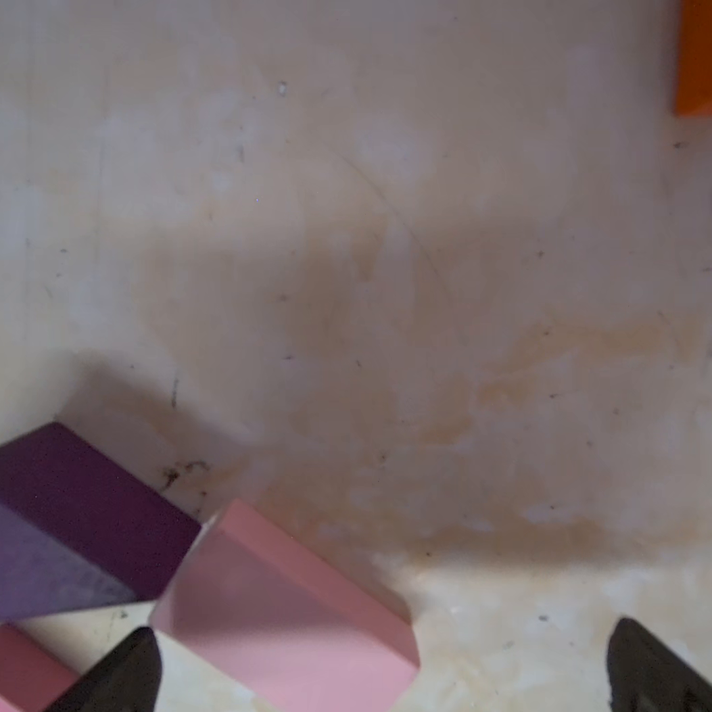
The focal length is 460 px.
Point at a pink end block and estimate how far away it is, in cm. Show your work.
Position in the image: (257, 604)
Edge pixels: (187, 557), (399, 695)
Span in the image = √((399 - 187)² + (695 - 557)²) = 253 px
True span ≈ 6.1 cm
Distance = focal length · true span / span in the image = 460 · 6.1 / 253 = 11.1 cm
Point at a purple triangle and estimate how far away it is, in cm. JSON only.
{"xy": [40, 533], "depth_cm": 8.5}
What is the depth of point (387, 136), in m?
0.104
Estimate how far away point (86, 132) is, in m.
0.098
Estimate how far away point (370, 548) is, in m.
0.121
